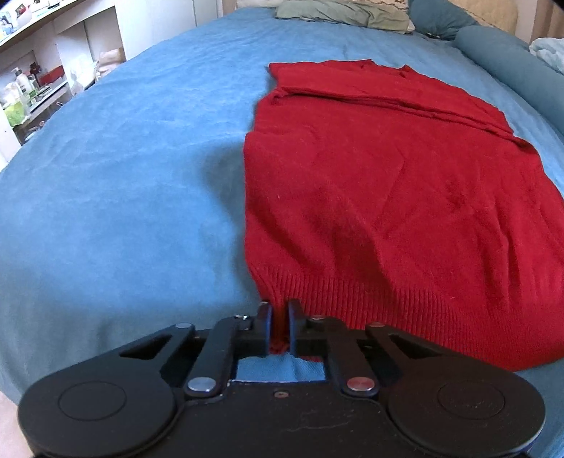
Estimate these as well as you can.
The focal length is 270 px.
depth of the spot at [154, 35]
80.7cm
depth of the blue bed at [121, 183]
20.9cm
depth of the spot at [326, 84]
33.2cm
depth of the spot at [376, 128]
27.1cm
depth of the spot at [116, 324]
13.7cm
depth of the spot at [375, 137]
25.8cm
